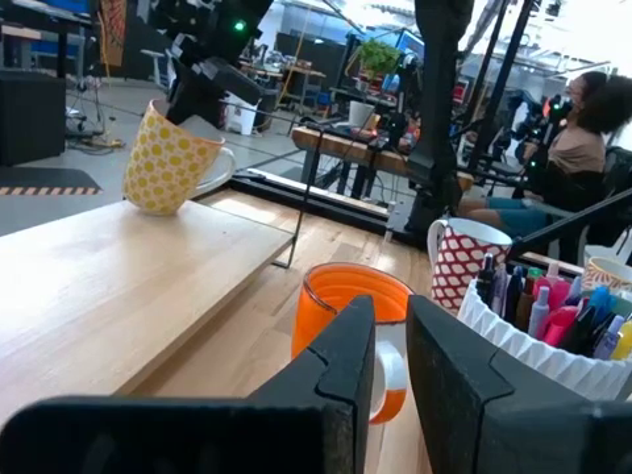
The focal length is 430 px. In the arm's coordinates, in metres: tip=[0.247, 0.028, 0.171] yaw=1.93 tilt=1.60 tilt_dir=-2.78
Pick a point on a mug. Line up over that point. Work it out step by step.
Mug: at (462, 238)
Going straight down, the gripper lands: below the image
Error right in the image ≈ 0.142 m
Error up in the image ≈ 0.399 m
Image right, in the arm's axes = (cos(yaw), sin(yaw)) = (cos(1.93), sin(1.93)) = (-0.352, 0.936)
Image up, in the arm's axes = (-sin(yaw), cos(yaw)) = (-0.936, -0.352)
Move = error right * image right + error up * image up = 0.142 * (-0.352, 0.936) + 0.399 * (-0.936, -0.352) = (-0.423, -0.008) m
New position = tip + move = (0.247, 0.028) + (-0.423, -0.008) = (-0.176, 0.020) m
Length of the move = sqrt((-0.423)^2 + (-0.008)^2) = 0.423 m
Lined up already (within 0.02 m)? 0.423 >= 0.02, so no
